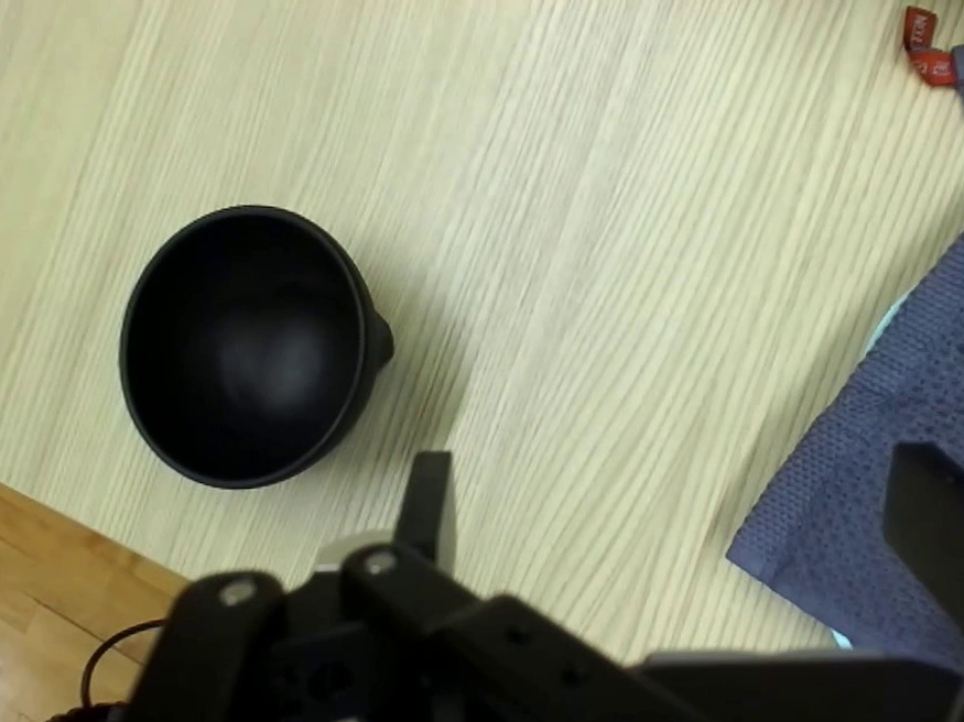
The black footed bowl — how wide is it in reality (inches)? -> 4.8 inches
Give me the depth of the black footed bowl. [inches] -> 15.3 inches
